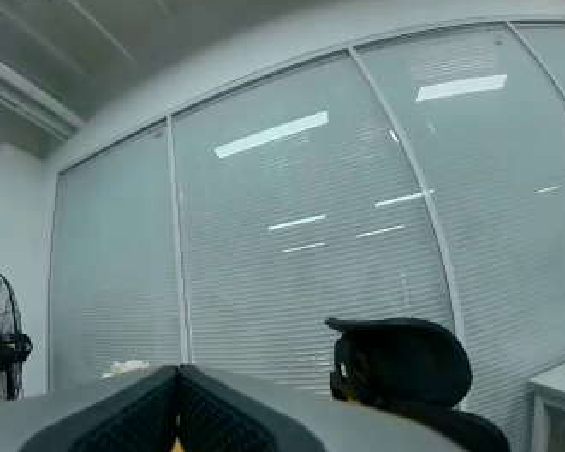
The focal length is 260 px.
The camera depth at point (355, 185) is 116.3 cm.
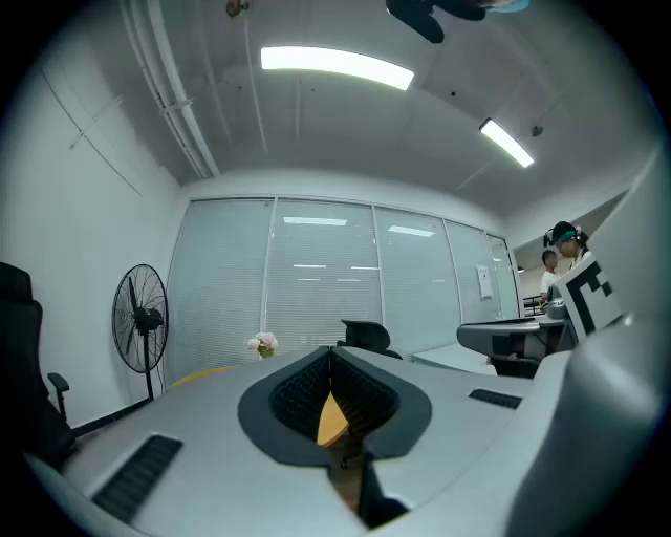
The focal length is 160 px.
The camera depth at point (317, 123) is 180.2 cm.
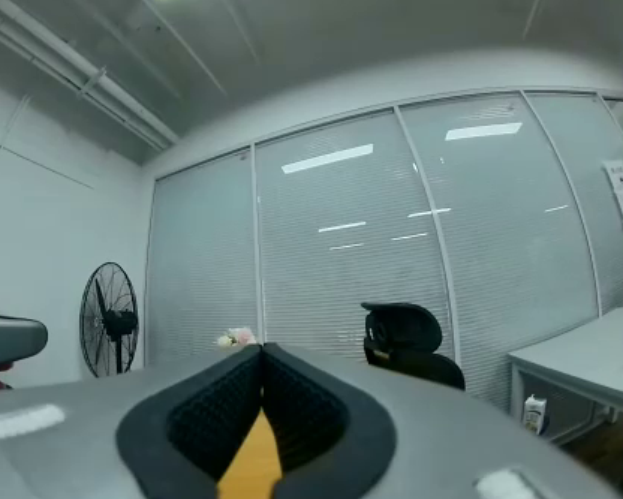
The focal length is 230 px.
The camera depth at point (207, 180) is 169.3 cm.
